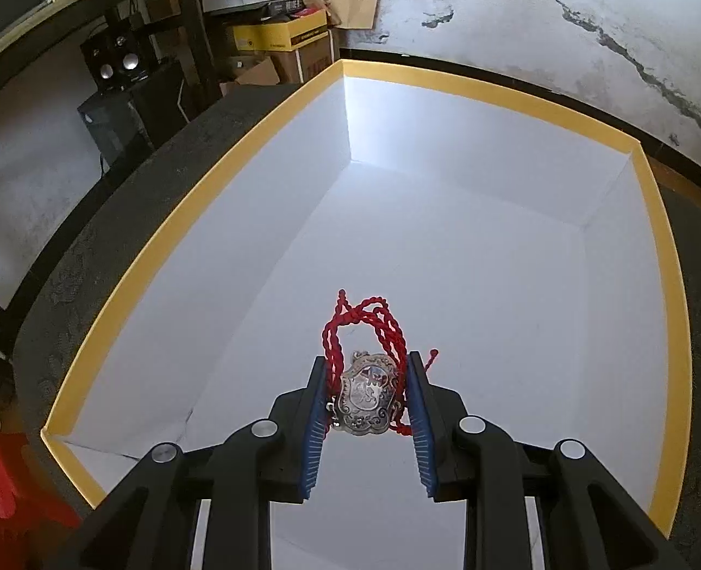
Depth to point (464, 75), please. (Unit: millimeters) No need to be exact. Say it as you would aloud. One thousand two hundred thirty-nine millimetres.
Depth to point (386, 475), please. (Unit: millimeters) No need to be exact. Say it as you would aloud. One hundred sixty-seven millimetres.
Depth to point (361, 227), please. (Unit: millimeters) No need to be exact. Say it as you would aloud. Two hundred sixty-two millimetres.
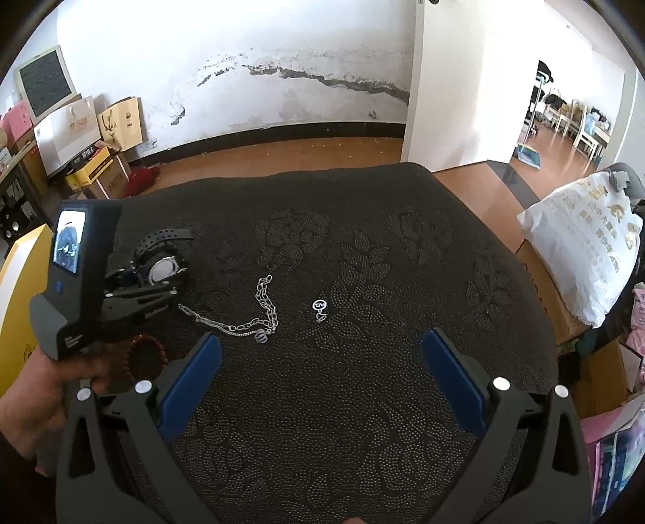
Depth to point (194, 451), please. (Unit: millimeters) No need to be exact. Say it as you would aloud. One hundred forty-seven millimetres.
Depth to point (451, 92), please. (Unit: millimeters) No need to be exact. Say it as you would aloud. Seven hundred eighty-five millimetres.
Depth to point (484, 152), please. (Unit: millimeters) No need to be exact. Say it as you would aloud. One thousand one hundred ninety-six millimetres.
